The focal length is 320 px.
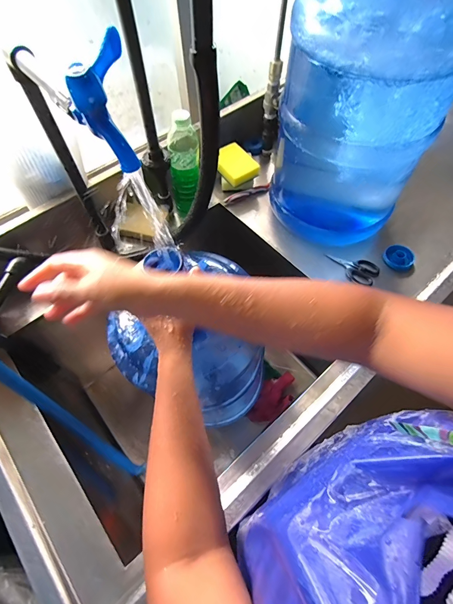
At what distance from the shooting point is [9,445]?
0.48 metres

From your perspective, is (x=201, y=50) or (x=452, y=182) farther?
(x=452, y=182)

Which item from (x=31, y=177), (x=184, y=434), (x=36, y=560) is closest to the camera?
(x=184, y=434)

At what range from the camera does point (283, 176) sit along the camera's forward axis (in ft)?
2.15

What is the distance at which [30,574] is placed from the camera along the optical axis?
406mm

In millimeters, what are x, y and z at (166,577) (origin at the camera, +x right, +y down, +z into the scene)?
(-50, 228, 262)

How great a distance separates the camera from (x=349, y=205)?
66.3cm

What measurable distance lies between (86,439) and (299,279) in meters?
0.49

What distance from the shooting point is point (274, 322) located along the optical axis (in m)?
0.31

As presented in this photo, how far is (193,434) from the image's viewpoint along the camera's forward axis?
0.34m

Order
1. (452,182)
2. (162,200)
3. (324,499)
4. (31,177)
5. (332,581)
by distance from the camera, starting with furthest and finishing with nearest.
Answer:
(452,182), (162,200), (31,177), (324,499), (332,581)

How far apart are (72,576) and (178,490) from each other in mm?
253

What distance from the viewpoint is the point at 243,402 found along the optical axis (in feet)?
2.42

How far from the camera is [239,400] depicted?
2.415 ft

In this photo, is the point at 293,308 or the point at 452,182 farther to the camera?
the point at 452,182

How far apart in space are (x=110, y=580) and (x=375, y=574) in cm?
38.7

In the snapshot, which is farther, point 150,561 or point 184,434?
point 184,434

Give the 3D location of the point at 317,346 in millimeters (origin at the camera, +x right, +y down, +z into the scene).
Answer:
(90, 44, 313)

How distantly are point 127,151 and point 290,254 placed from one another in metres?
0.42

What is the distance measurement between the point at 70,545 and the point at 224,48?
0.99 metres

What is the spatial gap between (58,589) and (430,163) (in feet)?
3.61

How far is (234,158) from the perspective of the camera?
2.296 feet

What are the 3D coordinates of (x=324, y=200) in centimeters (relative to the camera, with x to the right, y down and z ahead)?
(20.5, -21.4, 66.4)
